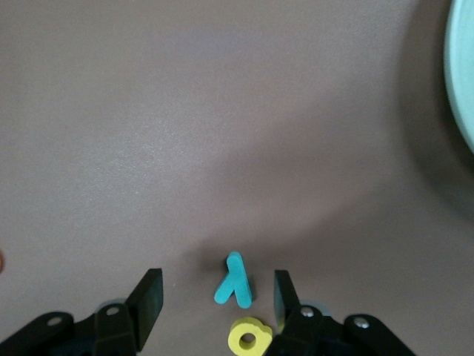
(1) Sideways adjustment for the blue plate at column 460, row 33?
Solution: right by 12.0 centimetres
